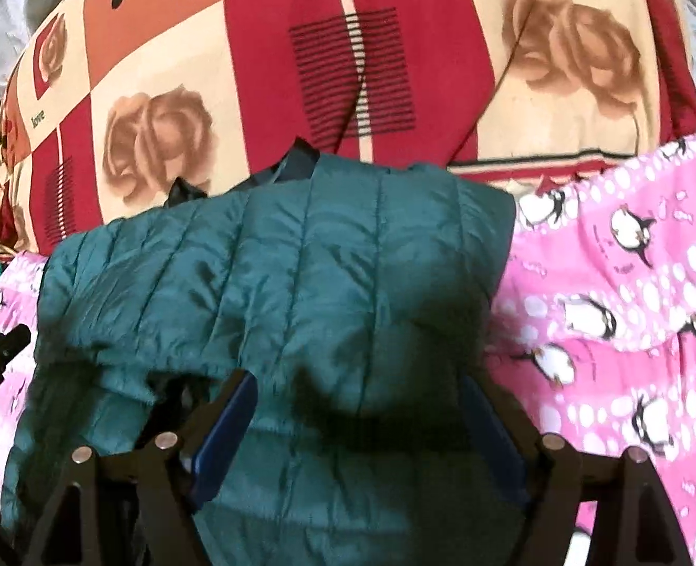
Assess if pixel <381, 473> is at a larger distance from the camera than pixel <145, 312>. Answer yes or no. -> no
Tell me how far it is between pixel <145, 312> and pixel <172, 99>. -> 274 mm
Which is farther from the spot the photo was taken from, pixel <395, 393> or pixel <492, 236>? -> pixel <492, 236>
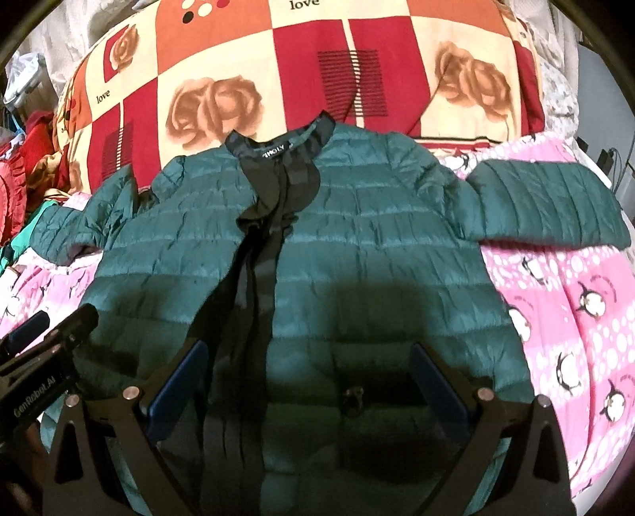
Assess if pixel <434, 336> is at a larger distance from the camera than pixel <219, 271>. Answer yes or no. -> no
Tell me how far it is between pixel <237, 378> and pixel <413, 305>. -> 135 mm
Which is farther from the spot the photo was taken from, pixel <413, 305> or pixel <383, 430>? -> pixel <413, 305>
